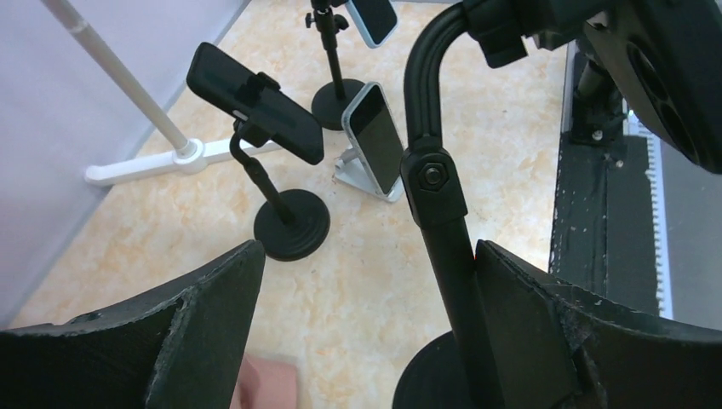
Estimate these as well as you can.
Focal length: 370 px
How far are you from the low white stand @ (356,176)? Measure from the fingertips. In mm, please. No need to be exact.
around 412 mm
